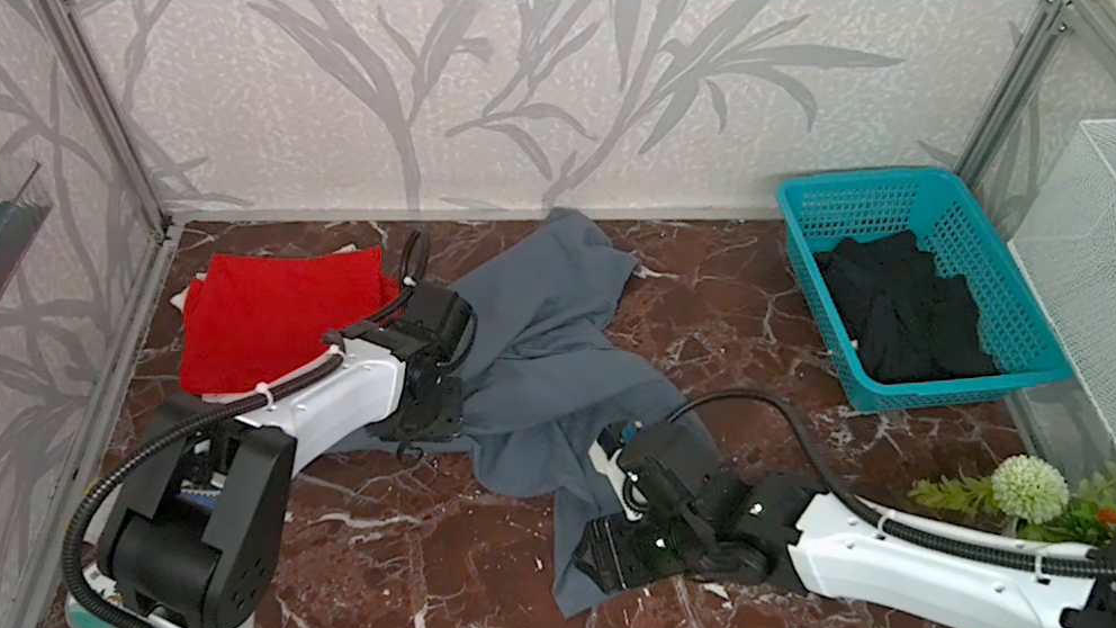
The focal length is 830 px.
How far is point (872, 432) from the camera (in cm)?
101.2
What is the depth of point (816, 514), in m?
0.589
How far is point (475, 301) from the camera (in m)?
1.126
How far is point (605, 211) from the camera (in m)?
1.281
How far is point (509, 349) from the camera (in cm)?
107.8
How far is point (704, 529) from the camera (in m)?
0.646
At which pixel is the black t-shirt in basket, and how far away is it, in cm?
(903, 321), 105.1 cm
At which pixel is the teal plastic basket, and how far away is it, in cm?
(917, 297), 110.8 cm
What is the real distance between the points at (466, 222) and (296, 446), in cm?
75.5
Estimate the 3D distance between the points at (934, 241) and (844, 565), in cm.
76.1
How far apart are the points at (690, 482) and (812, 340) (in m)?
0.523
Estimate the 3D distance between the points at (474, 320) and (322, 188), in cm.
51.3
